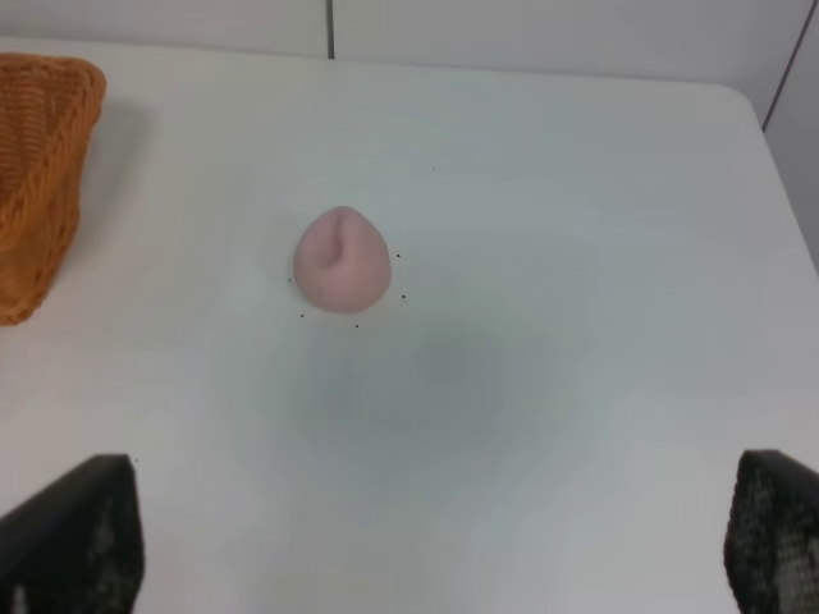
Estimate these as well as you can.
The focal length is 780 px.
If this photo were placed immediately to the right of another photo, would the basket at (x=39, y=179) be closer to the join than to this photo's outer edge?
yes
Moving the basket at (x=39, y=179) the greatest distance sideways to touch a side border, which border, right or left, would it touch?
right
